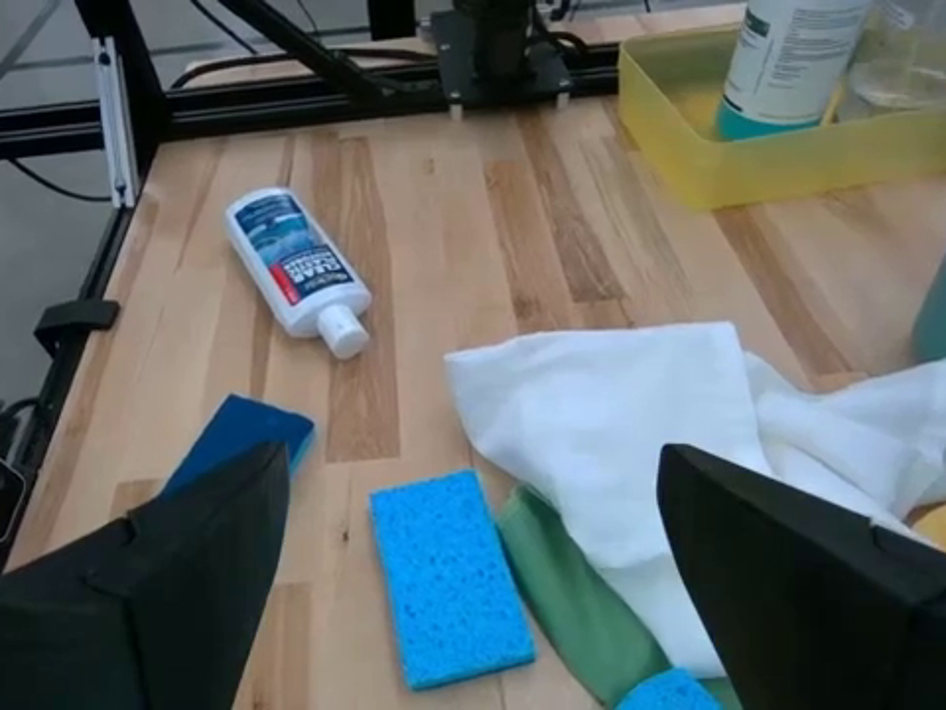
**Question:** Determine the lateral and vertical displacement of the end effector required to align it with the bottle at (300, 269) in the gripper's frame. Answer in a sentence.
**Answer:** The sideways and vertical offset from the gripper's axis to the bottle at (300, 269) is 9.5 cm to the left and 4.6 cm down.

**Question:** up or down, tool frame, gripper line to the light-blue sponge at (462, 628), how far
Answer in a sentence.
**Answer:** In the wrist view, the vertical jog that puts the tool tip in line with the light-blue sponge at (462, 628) is 17.6 cm down.

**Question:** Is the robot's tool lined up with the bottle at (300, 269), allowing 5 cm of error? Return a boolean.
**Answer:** False

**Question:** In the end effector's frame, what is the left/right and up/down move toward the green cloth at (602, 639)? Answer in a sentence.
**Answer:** To line the gripper up with the green cloth at (602, 639) in its own frame, it should move 8.0 cm to the right and 18.4 cm down.

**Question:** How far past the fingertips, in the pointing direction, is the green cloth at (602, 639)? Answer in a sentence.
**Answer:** Along the gripper's pointing direction, the green cloth at (602, 639) lies ahead of the fingertips by 14.9 cm.

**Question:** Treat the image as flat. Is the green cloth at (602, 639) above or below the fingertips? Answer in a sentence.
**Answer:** In the image, the green cloth at (602, 639) is below the fingertips.

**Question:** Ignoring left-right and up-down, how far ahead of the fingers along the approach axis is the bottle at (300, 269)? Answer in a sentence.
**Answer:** Counting only the direction the gripper points, the bottle at (300, 269) is ahead of the jaw tips by 36.1 cm.

